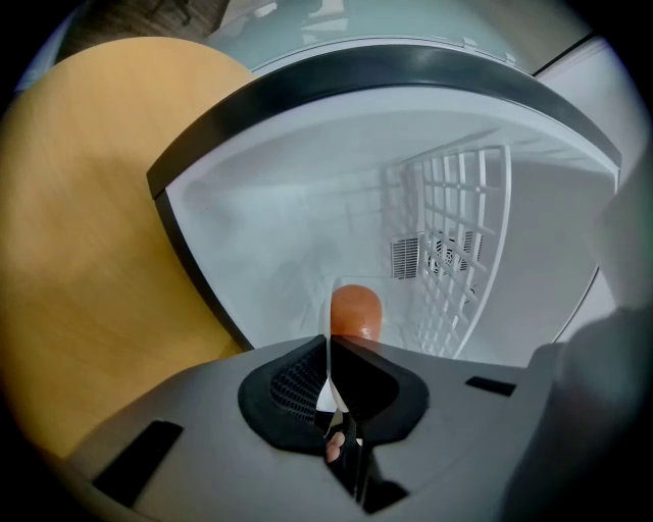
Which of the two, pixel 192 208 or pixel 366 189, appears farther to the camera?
pixel 366 189

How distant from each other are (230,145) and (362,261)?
0.929 ft

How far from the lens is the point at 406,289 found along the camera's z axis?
1.068 feet

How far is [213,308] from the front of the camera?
111 millimetres

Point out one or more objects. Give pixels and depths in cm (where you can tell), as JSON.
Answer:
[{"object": "white wire rack", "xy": [459, 236]}, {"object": "small vent", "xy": [407, 258], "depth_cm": 29.1}]

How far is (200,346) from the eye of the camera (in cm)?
10.5

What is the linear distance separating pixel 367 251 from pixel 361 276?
61 millimetres

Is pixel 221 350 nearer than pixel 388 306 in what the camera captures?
Yes

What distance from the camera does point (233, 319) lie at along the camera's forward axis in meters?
0.11

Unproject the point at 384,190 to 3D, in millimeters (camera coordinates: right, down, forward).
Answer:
(94, -120, 238)

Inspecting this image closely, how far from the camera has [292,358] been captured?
2.88 inches

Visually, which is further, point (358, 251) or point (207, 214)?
point (358, 251)

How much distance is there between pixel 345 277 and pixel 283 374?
272mm

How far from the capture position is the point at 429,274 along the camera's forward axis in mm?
271

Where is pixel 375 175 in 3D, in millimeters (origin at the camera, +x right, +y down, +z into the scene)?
(78, -141, 229)

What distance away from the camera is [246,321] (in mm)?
118

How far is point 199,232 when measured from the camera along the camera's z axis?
0.08m

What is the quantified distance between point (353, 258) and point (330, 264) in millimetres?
50
